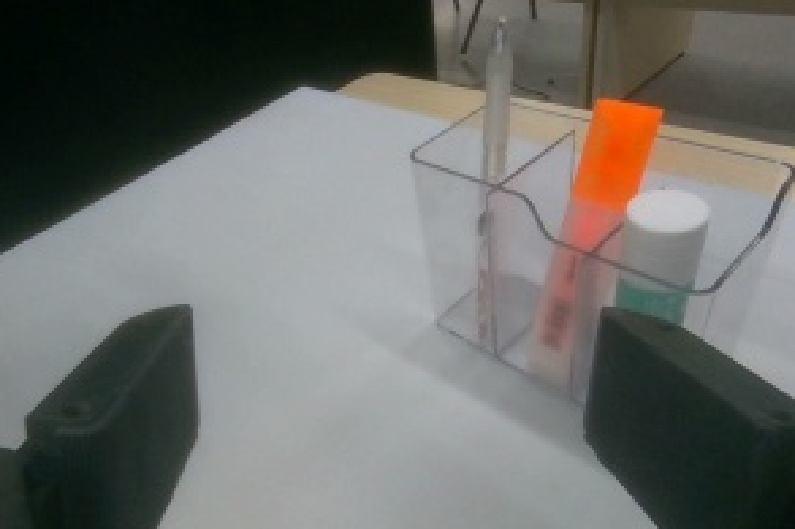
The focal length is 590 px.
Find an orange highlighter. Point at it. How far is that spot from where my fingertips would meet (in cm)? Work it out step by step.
Where the fingertips would meet: pixel (384, 335), depth: about 11.2 cm
Orange highlighter: pixel (625, 123), depth: about 22.3 cm
Ahead = object depth - fingertip depth = 22.3 - 11.2 = 11.1 cm
Right of the fingertips: about 10.1 cm
Down from the fingertips: about -7.4 cm
Total distance = sqrt(ahead^2 + right^2 + down^2) = sqrt(11.1^2 + 10.1^2 + (-7.4)^2) = 16.7 cm
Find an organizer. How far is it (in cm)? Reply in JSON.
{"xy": [492, 250], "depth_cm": 24.6}
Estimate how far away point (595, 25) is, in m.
1.54
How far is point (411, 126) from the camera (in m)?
0.50
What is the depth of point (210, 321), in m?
0.36
